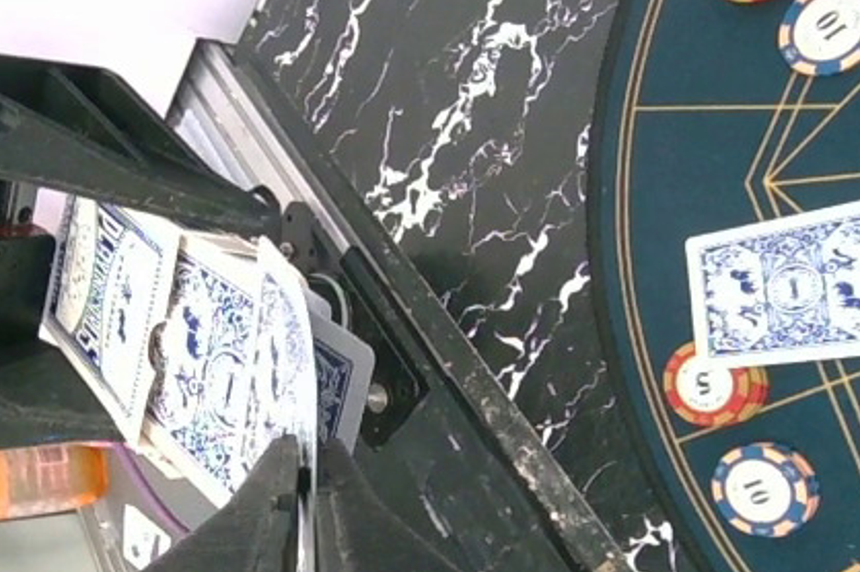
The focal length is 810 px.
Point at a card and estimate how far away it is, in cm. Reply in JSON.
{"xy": [809, 287], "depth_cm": 34.3}
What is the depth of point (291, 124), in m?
0.65
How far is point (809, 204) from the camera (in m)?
0.35
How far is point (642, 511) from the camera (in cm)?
41.8
